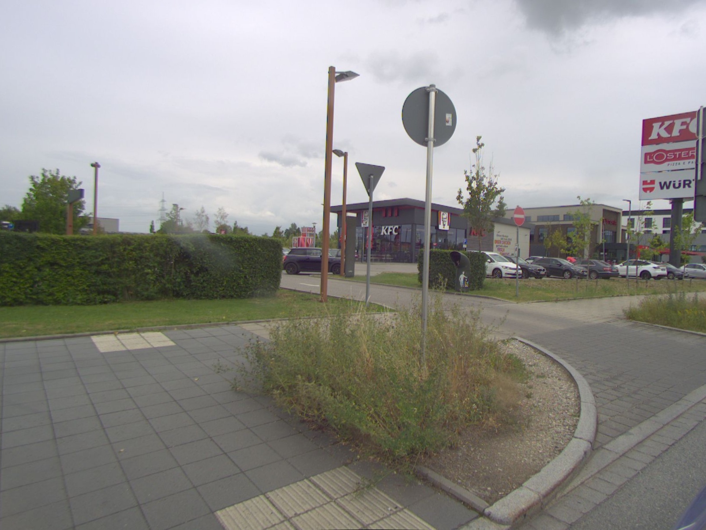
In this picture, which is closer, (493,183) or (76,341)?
(76,341)

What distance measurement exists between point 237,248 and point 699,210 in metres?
14.2

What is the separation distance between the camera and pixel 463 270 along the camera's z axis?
14956mm

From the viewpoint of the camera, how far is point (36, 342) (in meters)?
5.81

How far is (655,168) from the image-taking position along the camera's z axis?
182 ft

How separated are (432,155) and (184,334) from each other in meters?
4.49

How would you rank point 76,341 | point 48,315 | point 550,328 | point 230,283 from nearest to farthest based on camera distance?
point 76,341, point 48,315, point 550,328, point 230,283

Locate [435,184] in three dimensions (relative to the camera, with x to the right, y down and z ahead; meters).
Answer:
(0.83, -0.77, 4.33)

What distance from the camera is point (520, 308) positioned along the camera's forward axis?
11159mm

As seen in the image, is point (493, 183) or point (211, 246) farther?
point (493, 183)

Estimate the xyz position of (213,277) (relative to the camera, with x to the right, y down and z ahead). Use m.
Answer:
(-3.31, 0.29, 10.60)

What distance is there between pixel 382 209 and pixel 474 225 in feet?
107

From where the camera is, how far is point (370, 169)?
10300 mm

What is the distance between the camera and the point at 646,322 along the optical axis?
9.53 meters

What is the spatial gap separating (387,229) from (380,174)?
128 feet

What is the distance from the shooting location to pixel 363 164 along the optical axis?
33.5 ft

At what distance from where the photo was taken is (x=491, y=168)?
17.2 meters

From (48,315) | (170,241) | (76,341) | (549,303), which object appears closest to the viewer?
(76,341)

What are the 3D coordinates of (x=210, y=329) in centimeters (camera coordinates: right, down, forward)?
(-221, 96, 695)

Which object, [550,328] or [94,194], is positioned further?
[94,194]

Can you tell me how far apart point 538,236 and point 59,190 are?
215ft

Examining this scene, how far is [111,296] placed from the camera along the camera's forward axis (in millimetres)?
9593

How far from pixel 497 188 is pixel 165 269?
1231 centimetres
